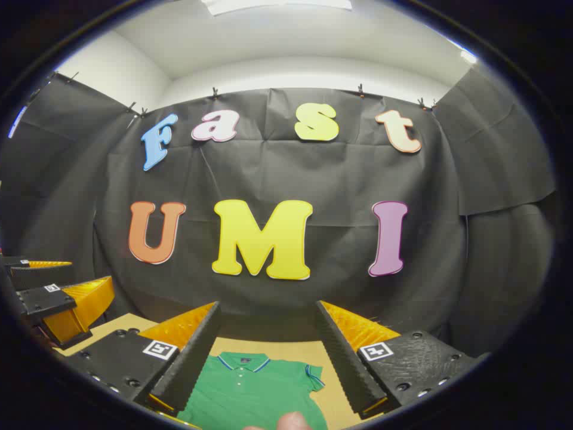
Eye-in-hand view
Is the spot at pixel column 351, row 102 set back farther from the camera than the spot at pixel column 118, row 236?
yes

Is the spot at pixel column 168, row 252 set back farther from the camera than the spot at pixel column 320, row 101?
no

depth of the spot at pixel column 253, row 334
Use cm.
The spot at pixel column 253, row 334 appears at a camera distance of 59.8 centimetres.

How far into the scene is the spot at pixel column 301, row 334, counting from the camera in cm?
From the lens, the spot at pixel column 301, row 334 is about 61.1 centimetres away.

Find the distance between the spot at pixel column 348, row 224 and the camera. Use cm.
From the lens, the spot at pixel column 348, row 224 is about 65.7 centimetres away.

